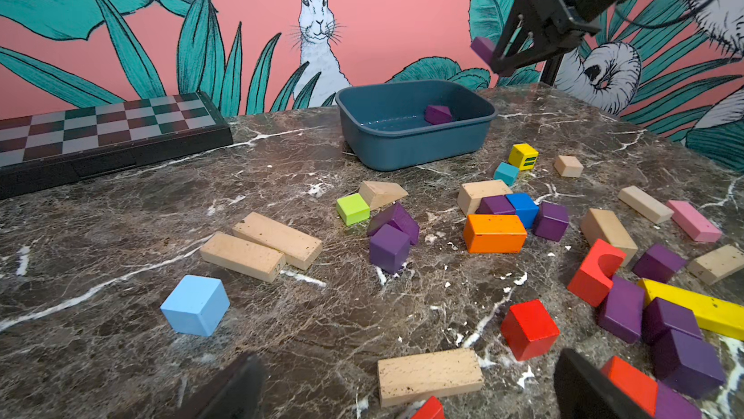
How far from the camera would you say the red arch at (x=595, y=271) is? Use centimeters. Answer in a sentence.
In camera coordinates, the red arch at (x=595, y=271) has a depth of 28.3 cm.
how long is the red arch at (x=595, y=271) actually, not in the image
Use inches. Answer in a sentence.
The object referred to as the red arch at (x=595, y=271) is roughly 2.4 in long.
